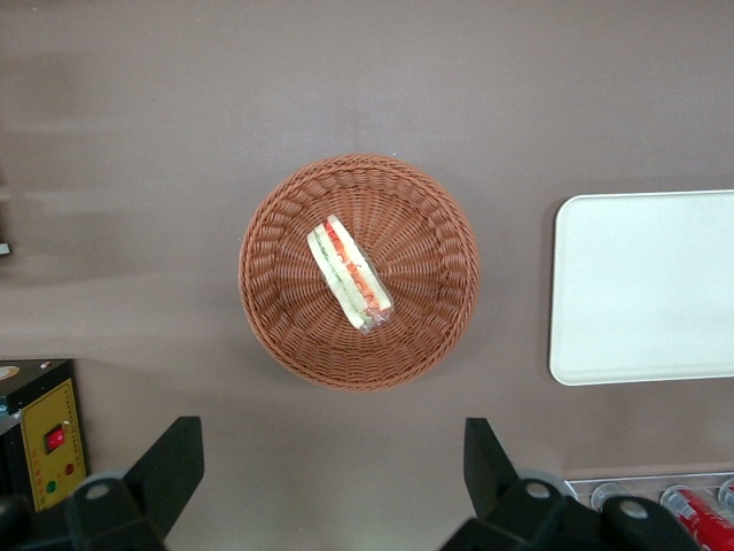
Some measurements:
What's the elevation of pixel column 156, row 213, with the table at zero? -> 0.0 in
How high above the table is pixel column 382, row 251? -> 0.8 in
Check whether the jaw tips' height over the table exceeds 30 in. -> no
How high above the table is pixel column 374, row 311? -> 5.0 in
